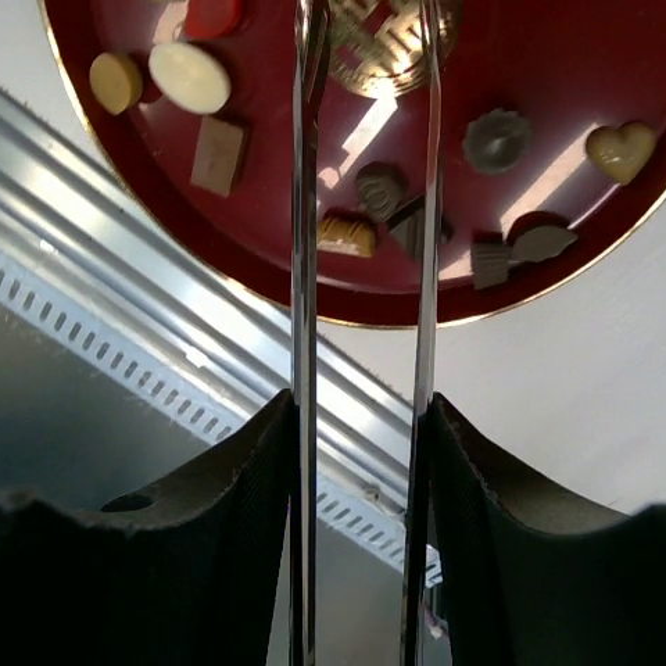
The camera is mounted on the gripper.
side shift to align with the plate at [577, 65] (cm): right: 9.5
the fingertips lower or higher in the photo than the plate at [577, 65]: lower
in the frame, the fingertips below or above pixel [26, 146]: below
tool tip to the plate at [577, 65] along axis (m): 0.165
